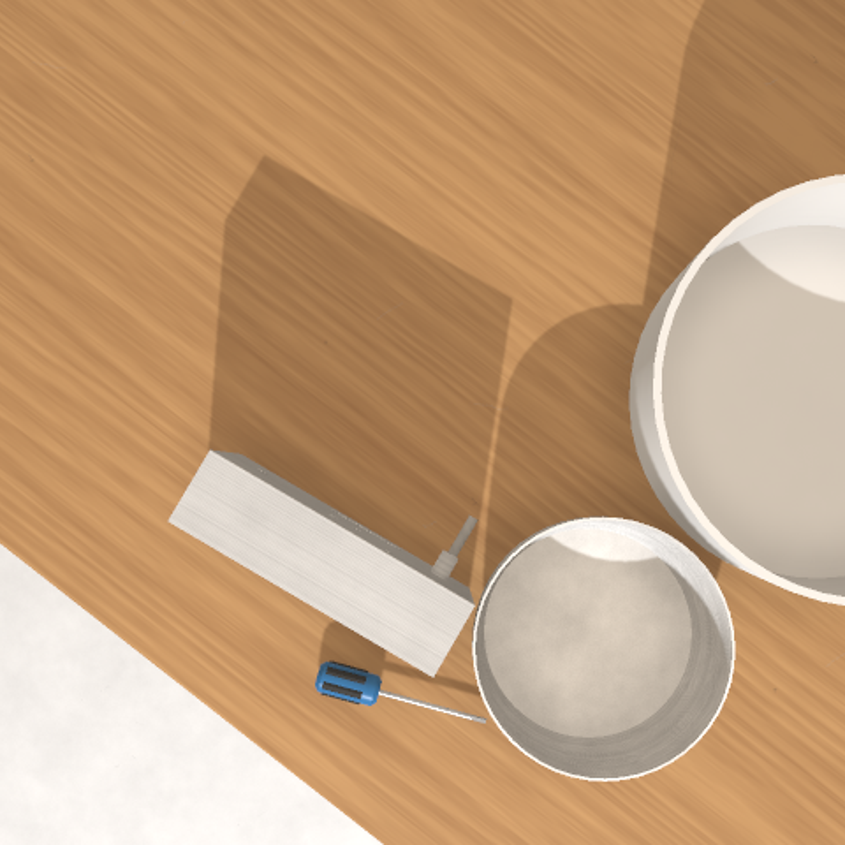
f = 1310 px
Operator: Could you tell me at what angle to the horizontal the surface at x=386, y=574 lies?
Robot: 0 degrees
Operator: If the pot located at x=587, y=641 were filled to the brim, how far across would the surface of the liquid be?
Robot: 15 cm
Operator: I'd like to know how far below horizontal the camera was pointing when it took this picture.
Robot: 87 degrees
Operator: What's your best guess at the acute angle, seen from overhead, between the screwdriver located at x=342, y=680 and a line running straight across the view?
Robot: 15 degrees
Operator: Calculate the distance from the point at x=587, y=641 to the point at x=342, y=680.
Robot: 16 cm
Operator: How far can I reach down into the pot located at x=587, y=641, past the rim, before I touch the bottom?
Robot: 8 cm
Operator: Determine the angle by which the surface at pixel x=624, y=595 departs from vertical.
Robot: 90 degrees
